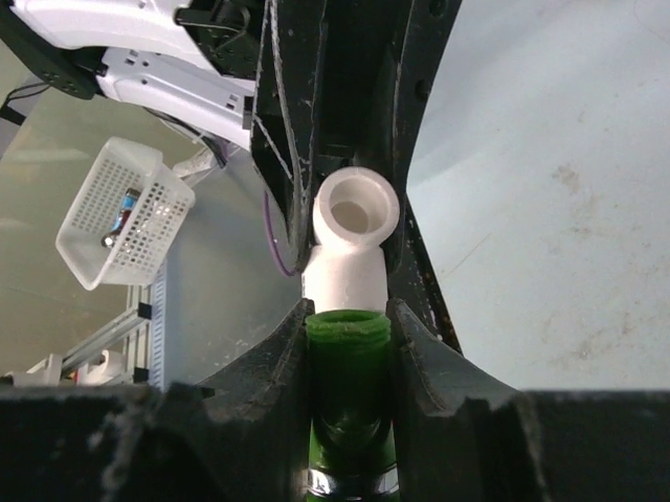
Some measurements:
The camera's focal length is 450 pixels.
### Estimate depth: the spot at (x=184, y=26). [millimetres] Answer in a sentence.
The distance from the camera to the spot at (x=184, y=26) is 309 mm.

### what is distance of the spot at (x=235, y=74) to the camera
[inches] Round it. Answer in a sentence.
From the viewpoint of this photo, the spot at (x=235, y=74) is 13 in away.

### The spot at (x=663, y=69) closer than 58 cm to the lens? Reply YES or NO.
YES

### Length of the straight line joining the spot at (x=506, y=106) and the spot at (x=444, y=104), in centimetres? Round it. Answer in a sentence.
A straight line from the spot at (x=506, y=106) to the spot at (x=444, y=104) would be 9 cm long.

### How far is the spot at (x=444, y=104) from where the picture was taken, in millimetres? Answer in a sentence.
The camera is separated from the spot at (x=444, y=104) by 578 mm.

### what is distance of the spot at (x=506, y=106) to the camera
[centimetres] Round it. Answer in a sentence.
The spot at (x=506, y=106) lies at roughly 52 cm from the camera.

